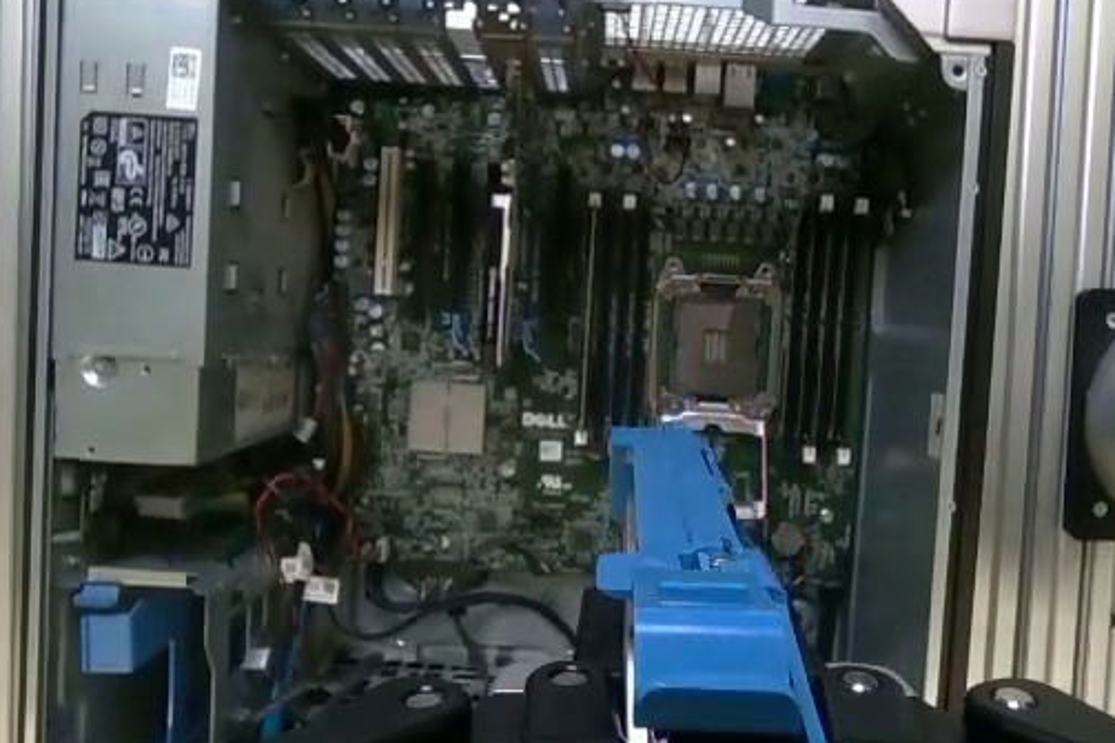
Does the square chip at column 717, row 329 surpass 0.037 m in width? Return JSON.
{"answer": true}
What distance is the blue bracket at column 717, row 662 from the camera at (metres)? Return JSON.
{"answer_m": 0.110}
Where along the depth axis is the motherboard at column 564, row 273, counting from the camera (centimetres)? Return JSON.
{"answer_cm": 52.6}
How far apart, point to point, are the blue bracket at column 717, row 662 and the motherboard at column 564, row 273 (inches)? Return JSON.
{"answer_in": 16.8}
